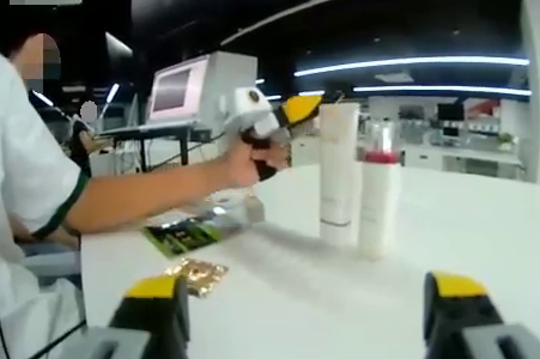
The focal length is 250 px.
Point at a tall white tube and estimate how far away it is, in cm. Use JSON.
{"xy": [339, 117], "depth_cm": 30.6}
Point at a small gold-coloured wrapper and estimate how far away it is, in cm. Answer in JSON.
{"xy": [201, 274], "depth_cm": 23.9}
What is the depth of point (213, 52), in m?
4.751
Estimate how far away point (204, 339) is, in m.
0.148
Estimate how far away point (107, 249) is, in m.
0.252
